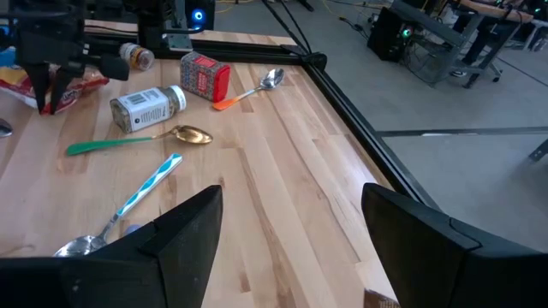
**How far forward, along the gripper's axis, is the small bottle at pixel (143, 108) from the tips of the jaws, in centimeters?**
Around 32.0 centimetres.

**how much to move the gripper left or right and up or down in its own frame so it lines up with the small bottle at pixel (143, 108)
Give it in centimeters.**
20.7 centimetres to the left, 2.9 centimetres down.

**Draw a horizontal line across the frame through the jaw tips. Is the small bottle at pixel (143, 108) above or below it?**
Above.

